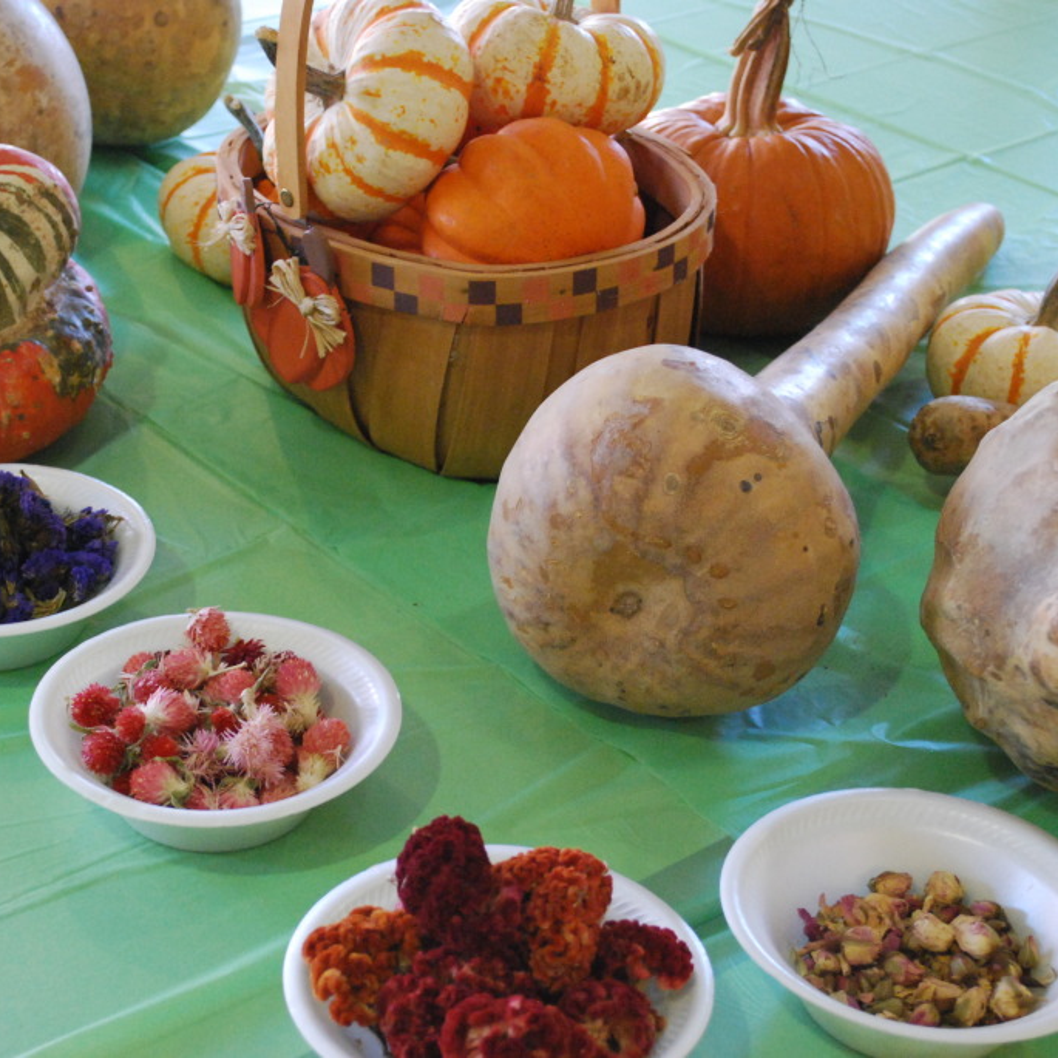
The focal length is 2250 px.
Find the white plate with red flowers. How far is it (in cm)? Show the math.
Pixel: (217, 822)
Opposite edges: (33, 734), (397, 718)
Size in the image = sqrt((397 - 33)^2 + (734 - 718)^2) = 364 px
True size ≈ 15.3 cm
Depth = focal length * true size / size in the image = 2250 * 15.3 / 364 = 94.6 cm
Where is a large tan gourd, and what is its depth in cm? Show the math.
Pixel: (706, 501)
Opposite edges: (544, 666), (990, 210)
Size in the image = sqrt((990 - 544)^2 + (666 - 210)^2) = 638 px
True size ≈ 27.0 cm
Depth = focal length * true size / size in the image = 2250 * 27.0 / 638 = 95.2 cm
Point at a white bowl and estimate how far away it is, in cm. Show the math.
Pixel: (385, 896)
Opposite edges: (283, 963), (711, 966)
Size in the image = sqrt((711 - 283)^2 + (966 - 963)^2) = 428 px
True size ≈ 15.5 cm
Depth = focal length * true size / size in the image = 2250 * 15.5 / 428 = 81.5 cm
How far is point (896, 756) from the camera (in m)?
0.999
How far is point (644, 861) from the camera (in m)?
0.938
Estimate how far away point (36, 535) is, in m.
1.039
